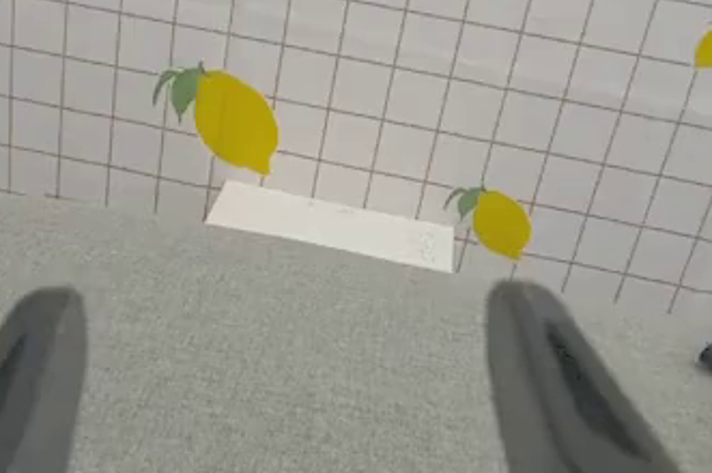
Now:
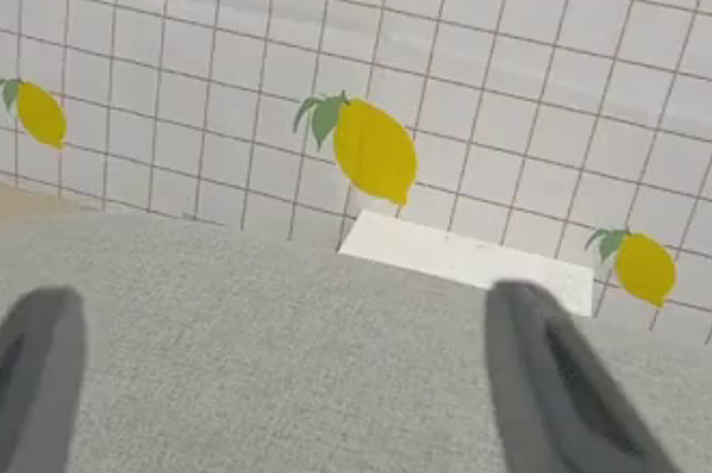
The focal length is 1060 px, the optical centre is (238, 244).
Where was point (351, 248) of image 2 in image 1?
[216, 218]
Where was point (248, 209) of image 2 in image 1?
[111, 186]
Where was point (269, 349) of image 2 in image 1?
[134, 326]
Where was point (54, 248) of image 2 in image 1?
out of view
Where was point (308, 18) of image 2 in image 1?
out of view
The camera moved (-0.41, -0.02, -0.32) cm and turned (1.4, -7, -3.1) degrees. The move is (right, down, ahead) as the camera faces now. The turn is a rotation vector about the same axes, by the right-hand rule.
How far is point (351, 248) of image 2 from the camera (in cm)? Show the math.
In image 1: (216, 218)
Lens distortion: small
Corrected for the turn = (216, 218) rotated by (-1.4, 7, 3.1) degrees = (347, 246)
Shift in x = 347 - 351 = -4 px, too small to triangulate
Estimated depth ≈ 94.5 cm
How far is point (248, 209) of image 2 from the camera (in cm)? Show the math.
In image 1: (111, 186)
Lens distortion: small
Corrected for the turn = (111, 186) rotated by (-1.4, 7, 3.1) degrees = (244, 209)
Shift in x = 244 - 248 = -4 px, too small to triangulate
Estimated depth ≈ 102.7 cm
